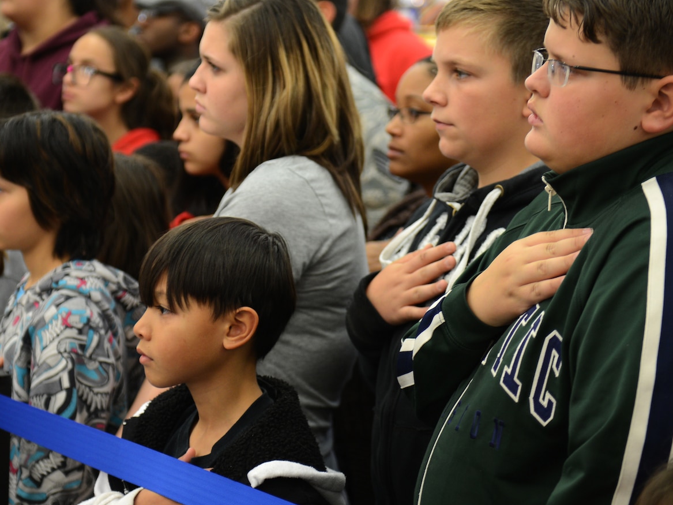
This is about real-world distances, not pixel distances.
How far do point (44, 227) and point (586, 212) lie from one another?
1456 mm

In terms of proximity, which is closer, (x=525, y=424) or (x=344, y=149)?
(x=525, y=424)

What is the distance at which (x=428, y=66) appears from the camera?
2.78 metres

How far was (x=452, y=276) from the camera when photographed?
77.7 inches

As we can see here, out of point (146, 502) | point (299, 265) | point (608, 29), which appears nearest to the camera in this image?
point (608, 29)

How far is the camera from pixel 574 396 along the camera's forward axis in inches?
54.7

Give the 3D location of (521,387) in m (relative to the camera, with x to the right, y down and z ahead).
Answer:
(0.26, 0.19, 1.49)

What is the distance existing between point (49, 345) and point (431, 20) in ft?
17.7

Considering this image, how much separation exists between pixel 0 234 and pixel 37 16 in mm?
2211

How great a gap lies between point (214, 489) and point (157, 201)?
1377 mm

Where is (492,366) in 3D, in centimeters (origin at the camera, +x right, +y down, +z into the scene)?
(23, 17, 157)

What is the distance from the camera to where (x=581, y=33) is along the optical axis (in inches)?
57.9

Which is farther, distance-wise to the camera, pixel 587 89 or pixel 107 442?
pixel 107 442

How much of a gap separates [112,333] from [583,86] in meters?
1.34

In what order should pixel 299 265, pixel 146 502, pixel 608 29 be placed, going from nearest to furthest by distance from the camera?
pixel 608 29 → pixel 146 502 → pixel 299 265

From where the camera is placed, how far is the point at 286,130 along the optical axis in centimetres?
240

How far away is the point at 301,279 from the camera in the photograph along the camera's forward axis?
2.35 metres

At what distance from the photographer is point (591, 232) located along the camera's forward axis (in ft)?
4.85

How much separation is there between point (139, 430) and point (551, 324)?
2.95 ft

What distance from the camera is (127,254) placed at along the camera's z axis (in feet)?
9.07

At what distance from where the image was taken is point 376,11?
485cm

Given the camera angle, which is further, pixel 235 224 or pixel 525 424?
pixel 235 224

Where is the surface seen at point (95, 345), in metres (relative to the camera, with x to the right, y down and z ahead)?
(-0.55, 0.21, 2.33)
